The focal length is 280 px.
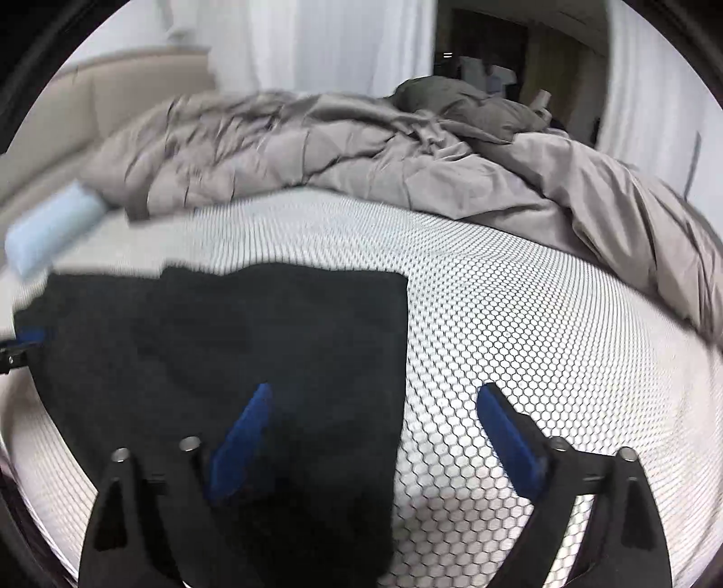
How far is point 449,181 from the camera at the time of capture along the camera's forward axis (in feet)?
1.46

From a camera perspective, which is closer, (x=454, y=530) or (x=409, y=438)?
(x=454, y=530)

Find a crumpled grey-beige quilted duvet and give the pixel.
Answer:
(407, 154)

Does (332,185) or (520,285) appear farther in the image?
(332,185)

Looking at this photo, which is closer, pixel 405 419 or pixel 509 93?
pixel 405 419

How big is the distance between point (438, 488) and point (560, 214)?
0.47 meters

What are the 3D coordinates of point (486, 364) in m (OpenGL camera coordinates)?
(0.101, -0.046, -0.221)

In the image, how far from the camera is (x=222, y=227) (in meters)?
0.42

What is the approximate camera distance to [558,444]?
0.06 metres

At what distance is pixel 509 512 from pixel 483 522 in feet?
0.06

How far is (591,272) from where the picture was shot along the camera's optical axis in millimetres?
351

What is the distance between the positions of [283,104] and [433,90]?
0.43m

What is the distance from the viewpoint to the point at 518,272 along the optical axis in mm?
334

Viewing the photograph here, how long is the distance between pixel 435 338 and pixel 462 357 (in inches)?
1.20

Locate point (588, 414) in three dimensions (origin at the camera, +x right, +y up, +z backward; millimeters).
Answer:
(193, -91, -175)

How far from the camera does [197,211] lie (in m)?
0.48

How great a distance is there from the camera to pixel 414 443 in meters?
0.17

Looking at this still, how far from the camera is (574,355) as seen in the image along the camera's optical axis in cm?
22.5
